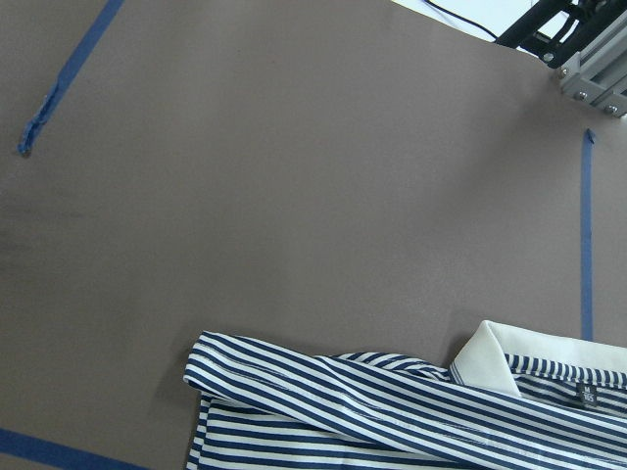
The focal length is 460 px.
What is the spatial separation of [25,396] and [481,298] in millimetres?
279

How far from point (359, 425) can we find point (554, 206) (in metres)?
0.24

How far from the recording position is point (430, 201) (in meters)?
0.34

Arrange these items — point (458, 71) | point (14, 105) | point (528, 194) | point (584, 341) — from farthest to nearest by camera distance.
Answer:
point (458, 71) → point (528, 194) → point (584, 341) → point (14, 105)

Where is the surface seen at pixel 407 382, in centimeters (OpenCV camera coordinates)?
(5.5, 8.5, 26.8)

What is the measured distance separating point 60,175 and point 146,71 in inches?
3.75

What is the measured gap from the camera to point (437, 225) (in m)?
0.33

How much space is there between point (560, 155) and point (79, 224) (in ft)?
1.23

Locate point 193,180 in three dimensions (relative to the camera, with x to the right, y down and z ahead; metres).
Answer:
(-0.078, -0.037, 0.294)

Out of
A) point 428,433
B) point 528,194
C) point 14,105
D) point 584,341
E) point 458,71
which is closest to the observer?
point 428,433

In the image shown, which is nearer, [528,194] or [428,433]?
[428,433]

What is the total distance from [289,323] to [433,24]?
11.87 inches

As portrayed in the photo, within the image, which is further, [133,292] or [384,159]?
[384,159]

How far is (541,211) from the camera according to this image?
14.17 inches

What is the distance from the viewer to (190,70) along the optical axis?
1.066 ft

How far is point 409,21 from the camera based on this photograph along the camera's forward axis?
40.1cm

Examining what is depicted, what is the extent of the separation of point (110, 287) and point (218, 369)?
7.8cm

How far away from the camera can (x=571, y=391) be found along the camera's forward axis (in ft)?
1.00

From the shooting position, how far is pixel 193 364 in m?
0.24

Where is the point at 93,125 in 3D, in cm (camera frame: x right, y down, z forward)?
(-14.1, -7.2, 29.1)

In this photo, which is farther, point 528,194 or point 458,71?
point 458,71

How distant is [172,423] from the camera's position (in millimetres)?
241

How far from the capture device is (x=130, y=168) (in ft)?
0.94
